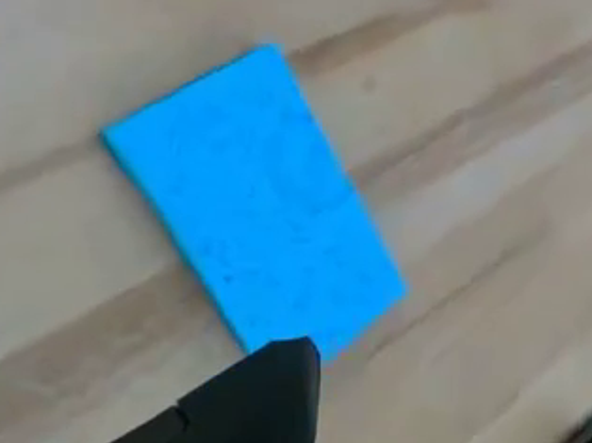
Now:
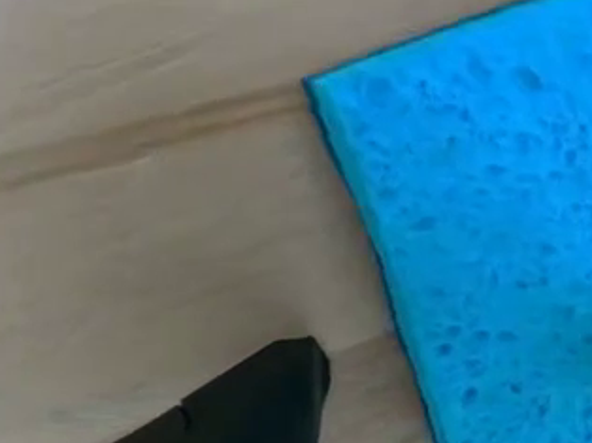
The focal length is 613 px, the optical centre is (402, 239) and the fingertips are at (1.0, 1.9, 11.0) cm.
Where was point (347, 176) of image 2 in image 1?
[136, 182]
